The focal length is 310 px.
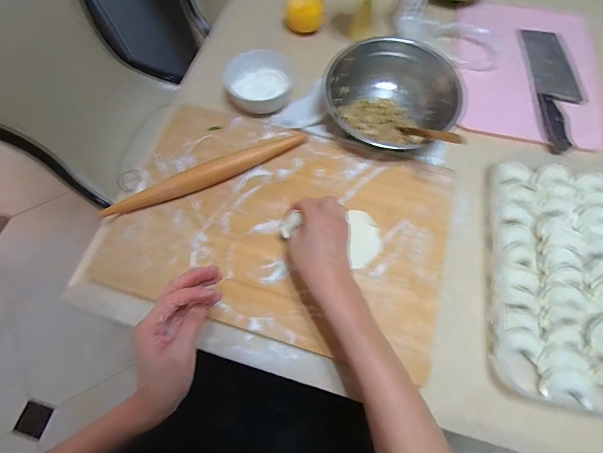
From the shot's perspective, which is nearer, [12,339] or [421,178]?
[421,178]

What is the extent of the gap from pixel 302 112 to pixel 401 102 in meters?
0.173

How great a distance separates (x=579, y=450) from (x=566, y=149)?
16.16 inches

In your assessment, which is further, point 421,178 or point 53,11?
point 53,11

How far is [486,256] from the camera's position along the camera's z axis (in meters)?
0.434

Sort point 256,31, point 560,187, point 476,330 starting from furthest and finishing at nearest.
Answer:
point 256,31 > point 560,187 > point 476,330

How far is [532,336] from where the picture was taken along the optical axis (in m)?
0.389

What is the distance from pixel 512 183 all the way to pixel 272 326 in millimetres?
409

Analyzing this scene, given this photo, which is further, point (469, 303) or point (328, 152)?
point (328, 152)

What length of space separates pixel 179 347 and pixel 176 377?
2.9 centimetres

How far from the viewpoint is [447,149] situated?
50.3 cm

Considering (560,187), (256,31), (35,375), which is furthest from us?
(35,375)

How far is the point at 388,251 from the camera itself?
42.7 centimetres

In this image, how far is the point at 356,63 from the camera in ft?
1.665

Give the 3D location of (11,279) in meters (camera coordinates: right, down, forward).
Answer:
(-1.198, 0.220, 1.283)

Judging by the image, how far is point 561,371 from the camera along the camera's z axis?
1.213 ft

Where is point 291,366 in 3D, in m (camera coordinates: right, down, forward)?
(-0.013, 0.181, 0.402)

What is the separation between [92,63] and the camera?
778 millimetres

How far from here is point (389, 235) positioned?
0.441 metres

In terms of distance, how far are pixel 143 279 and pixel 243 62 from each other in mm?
379

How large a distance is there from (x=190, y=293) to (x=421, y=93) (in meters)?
0.469

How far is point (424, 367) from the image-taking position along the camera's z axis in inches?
14.78

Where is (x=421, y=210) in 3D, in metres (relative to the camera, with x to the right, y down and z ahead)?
(0.177, -0.024, 0.457)
